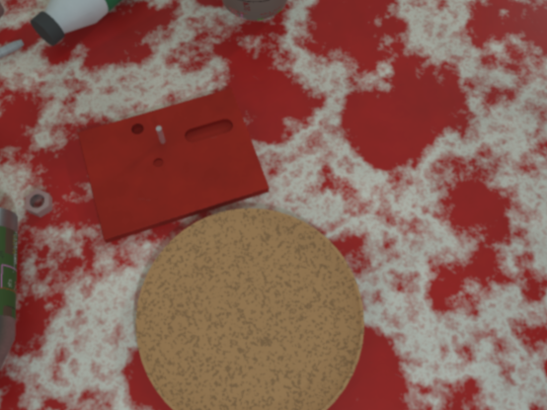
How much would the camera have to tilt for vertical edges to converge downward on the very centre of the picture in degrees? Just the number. 21
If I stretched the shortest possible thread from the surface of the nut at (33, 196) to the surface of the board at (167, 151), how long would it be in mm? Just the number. 35
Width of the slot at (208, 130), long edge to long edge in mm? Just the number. 14
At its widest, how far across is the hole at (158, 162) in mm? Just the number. 9
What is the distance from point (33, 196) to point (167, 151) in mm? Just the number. 118
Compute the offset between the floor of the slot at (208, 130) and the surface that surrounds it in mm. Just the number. 6
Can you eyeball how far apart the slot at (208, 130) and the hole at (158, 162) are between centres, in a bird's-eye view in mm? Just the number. 53
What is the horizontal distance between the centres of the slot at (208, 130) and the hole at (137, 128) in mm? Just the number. 63
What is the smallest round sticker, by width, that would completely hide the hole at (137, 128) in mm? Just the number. 11
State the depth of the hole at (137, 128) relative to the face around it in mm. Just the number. 7
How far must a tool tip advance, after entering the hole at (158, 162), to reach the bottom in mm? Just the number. 3
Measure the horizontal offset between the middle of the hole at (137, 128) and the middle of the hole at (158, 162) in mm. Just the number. 39
